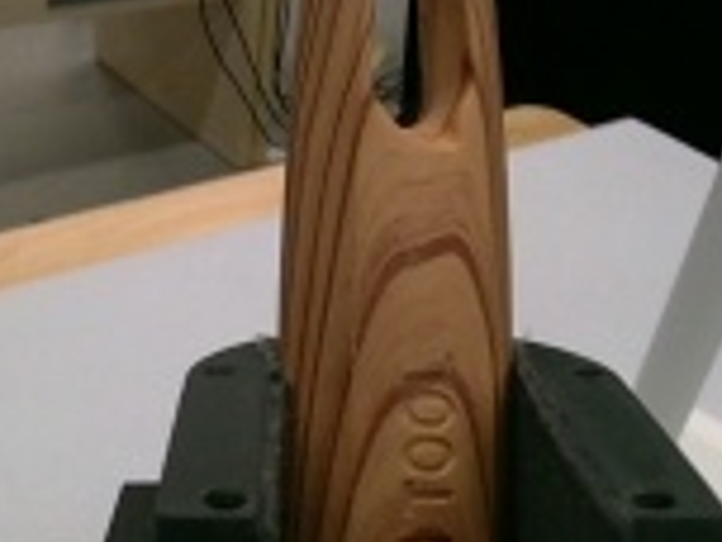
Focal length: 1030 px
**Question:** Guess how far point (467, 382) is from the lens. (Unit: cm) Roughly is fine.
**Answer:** 9

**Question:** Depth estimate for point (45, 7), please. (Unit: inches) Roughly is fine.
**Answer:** 60

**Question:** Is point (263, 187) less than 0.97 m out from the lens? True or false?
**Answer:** true

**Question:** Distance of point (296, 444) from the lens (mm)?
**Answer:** 94

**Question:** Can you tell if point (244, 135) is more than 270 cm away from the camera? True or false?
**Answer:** false

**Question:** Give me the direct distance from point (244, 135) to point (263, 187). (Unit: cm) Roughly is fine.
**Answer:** 130

